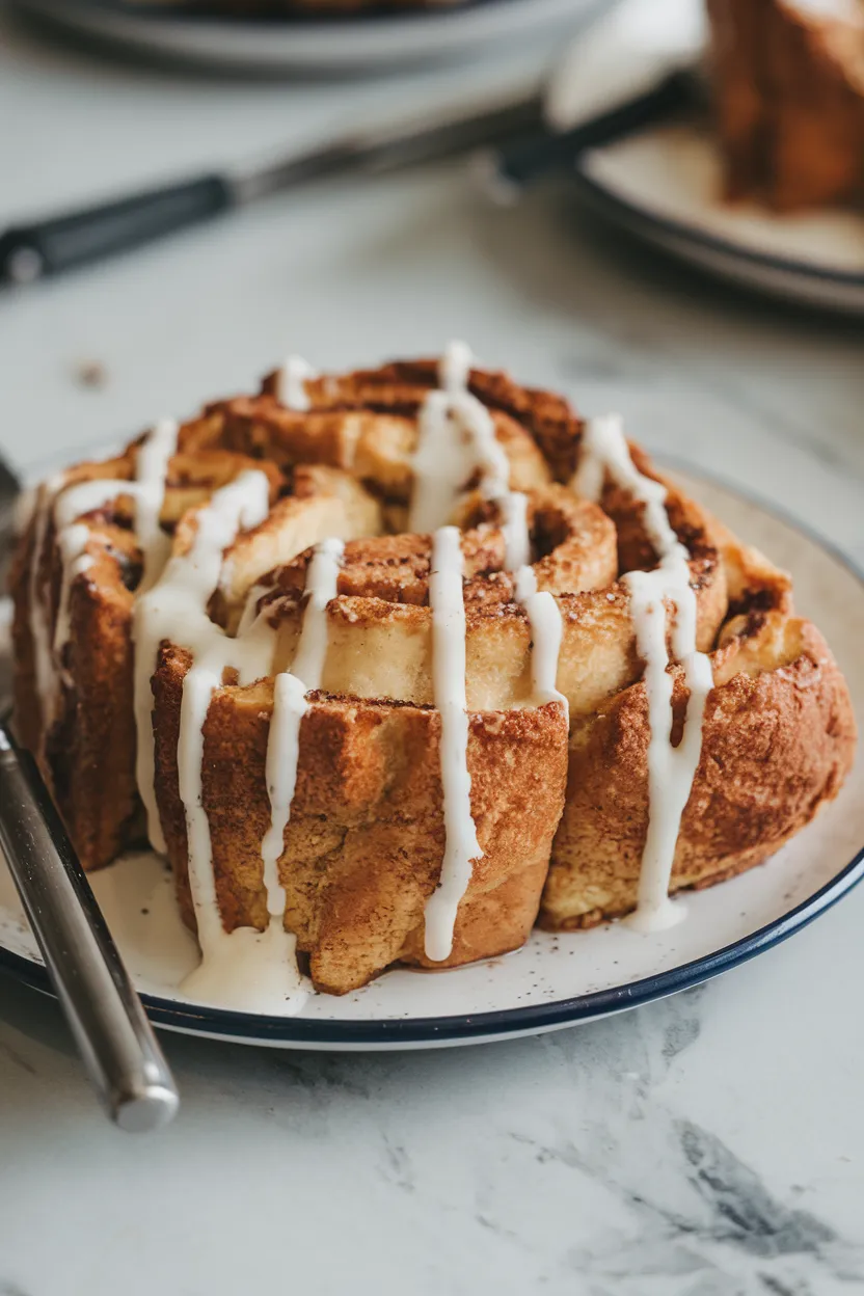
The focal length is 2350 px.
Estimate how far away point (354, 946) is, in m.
0.368
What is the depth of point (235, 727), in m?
0.364
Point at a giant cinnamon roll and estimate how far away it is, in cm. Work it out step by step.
Pixel: (409, 675)
Edges: (21, 637), (849, 721)
Size in the image = sqrt((849 - 21)**2 + (721 - 637)**2) = 832 px
Physical size ~ 13.5 cm
Depth = focal length * physical size / size in the image = 2350 * 13.5 / 832 = 38.1 cm
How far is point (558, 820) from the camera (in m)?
0.374
